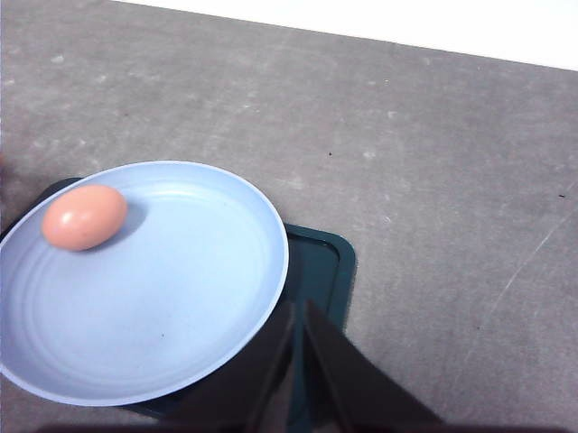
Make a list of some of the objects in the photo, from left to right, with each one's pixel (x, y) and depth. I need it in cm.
- orange egg-shaped object: [84, 217], 28.6 cm
- light blue plate: [198, 264], 30.5 cm
- dark green tray: [321, 268], 31.6 cm

